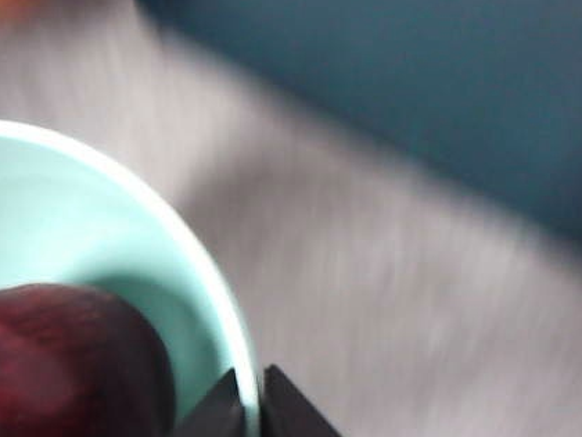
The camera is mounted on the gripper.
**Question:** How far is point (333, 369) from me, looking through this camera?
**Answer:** 200 millimetres, roughly.

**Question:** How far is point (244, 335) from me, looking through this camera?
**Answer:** 105 millimetres, roughly.

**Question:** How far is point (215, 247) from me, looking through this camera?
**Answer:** 216 millimetres, roughly.

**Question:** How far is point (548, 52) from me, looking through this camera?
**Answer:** 201 millimetres, roughly.

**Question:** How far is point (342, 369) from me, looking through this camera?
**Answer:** 200 millimetres, roughly.

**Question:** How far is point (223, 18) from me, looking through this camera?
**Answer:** 225 millimetres, roughly.

